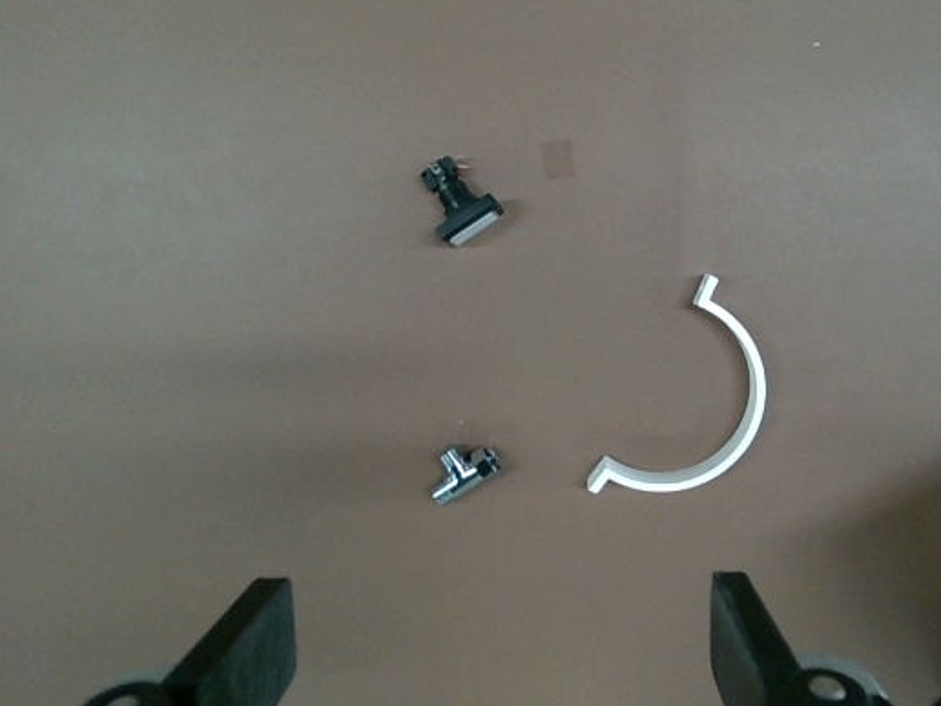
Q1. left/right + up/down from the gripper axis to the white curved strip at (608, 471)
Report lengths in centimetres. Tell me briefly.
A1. Go 5.5 centimetres right and 8.8 centimetres down.

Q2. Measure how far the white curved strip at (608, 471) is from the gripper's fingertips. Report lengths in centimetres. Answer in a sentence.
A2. From the fingertips, the distance to the white curved strip at (608, 471) comes to 40.0 centimetres.

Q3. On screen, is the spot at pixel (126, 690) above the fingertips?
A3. No.

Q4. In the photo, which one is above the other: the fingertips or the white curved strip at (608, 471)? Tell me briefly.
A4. In the photo, the white curved strip at (608, 471) is above the fingertips.

